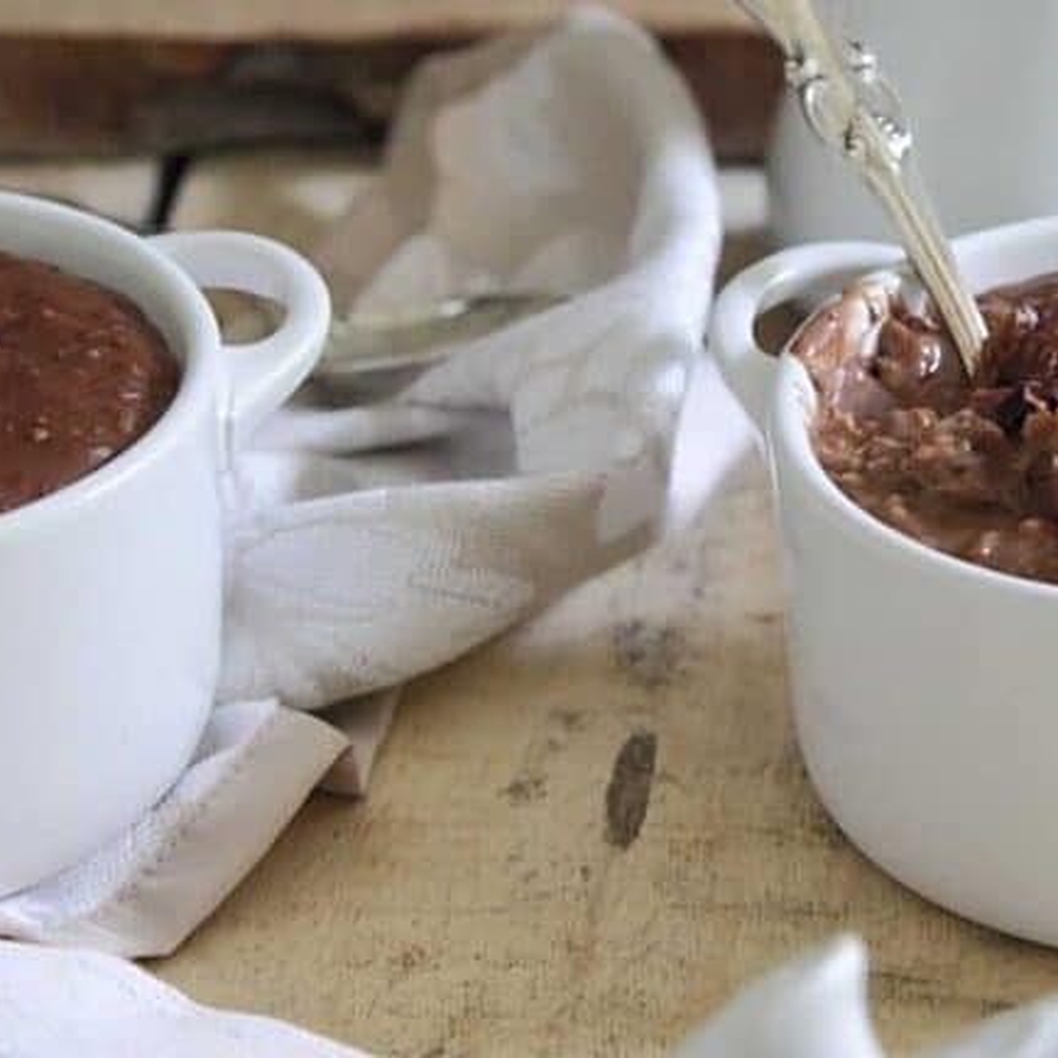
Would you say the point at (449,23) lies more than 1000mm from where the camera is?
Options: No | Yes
No
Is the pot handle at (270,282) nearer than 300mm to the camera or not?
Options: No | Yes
No
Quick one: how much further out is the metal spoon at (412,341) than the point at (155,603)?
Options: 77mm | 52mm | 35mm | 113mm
113mm
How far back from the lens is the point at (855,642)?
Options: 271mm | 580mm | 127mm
580mm
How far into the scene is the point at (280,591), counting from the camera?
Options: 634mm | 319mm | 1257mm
634mm
